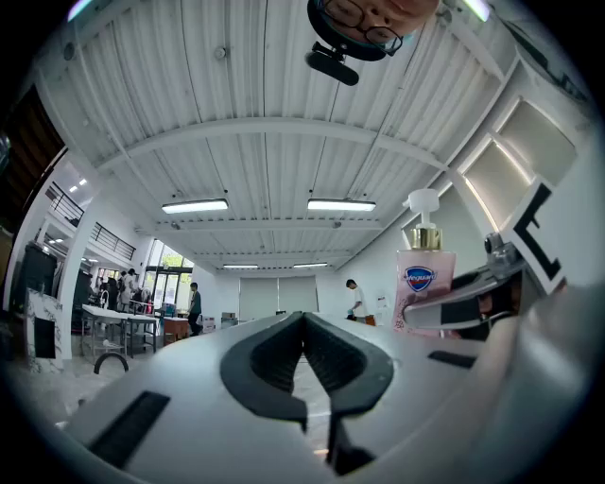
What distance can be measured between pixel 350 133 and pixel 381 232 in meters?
3.052

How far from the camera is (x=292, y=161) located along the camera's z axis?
1836mm

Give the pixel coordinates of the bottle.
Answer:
[424, 277]

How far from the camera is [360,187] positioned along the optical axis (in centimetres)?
238.8

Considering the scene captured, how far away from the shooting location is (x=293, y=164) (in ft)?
6.169

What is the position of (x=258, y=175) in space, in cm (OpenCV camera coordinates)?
(-64.9, -101.4, 198.1)

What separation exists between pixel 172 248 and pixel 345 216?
4.819 metres

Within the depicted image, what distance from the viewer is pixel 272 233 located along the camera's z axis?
364.6cm

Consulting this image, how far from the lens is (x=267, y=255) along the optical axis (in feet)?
15.746

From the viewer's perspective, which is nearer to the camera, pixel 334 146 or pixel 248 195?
pixel 334 146

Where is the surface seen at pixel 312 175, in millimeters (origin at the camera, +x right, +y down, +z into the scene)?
(167, -1050, 2095)

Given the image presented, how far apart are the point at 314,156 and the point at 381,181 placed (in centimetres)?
135.5

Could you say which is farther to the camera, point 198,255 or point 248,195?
point 198,255

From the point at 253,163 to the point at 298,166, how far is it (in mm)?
633

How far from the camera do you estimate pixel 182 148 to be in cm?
135.1

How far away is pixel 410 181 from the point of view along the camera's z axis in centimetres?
221.7

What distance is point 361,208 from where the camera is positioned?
2.411m
